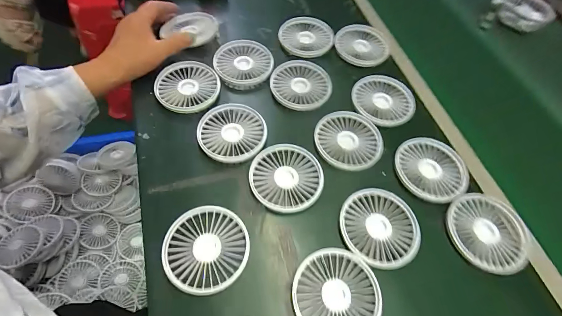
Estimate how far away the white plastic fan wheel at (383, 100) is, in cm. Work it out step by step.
Opposite edges: (351, 100), (415, 101)
Physical size ≈ 9.5 cm
Apparent size = √((415 - 351)² + (101 - 100)²) = 64 px
Focal length ≈ 300 px
Distance from the camera = focal length × physical size / apparent size = 300 × 9.5 / 64 = 44.5 cm
